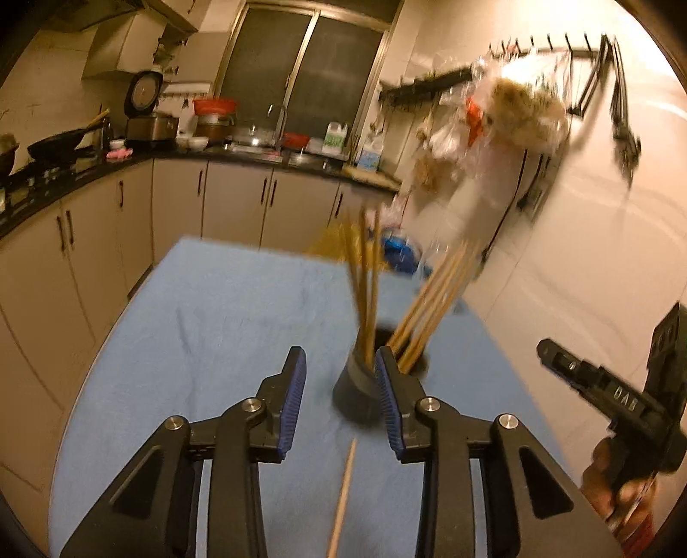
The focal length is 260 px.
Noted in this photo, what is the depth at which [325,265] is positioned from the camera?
585 mm

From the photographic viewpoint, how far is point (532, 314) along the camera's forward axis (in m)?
0.554

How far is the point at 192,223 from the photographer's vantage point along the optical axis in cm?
134.6

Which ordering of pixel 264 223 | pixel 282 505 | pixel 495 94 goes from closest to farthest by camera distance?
1. pixel 282 505
2. pixel 495 94
3. pixel 264 223

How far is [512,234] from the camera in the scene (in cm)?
64.7

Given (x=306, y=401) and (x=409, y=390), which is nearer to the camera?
(x=409, y=390)

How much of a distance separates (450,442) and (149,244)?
1780 millimetres

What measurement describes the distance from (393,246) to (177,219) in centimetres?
123.5

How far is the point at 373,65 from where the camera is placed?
146.9 centimetres

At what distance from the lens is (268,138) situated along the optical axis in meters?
1.669

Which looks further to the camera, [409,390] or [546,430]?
[546,430]

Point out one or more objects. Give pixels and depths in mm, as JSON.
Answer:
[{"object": "blue cloth", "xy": [223, 326], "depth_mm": 352}, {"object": "dark round holder", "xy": [359, 386], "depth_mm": 255}, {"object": "counter", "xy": [240, 156], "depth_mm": 1212}]

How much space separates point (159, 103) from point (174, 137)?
57.7 cm

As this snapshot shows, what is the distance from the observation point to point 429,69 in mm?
1153

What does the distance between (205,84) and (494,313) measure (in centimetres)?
213.8

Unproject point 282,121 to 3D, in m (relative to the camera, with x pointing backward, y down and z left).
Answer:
(-1.627, -1.200, 0.428)

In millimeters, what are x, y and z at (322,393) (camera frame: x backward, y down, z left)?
(-311, 133, 24)

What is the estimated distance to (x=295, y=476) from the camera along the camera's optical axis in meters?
0.211
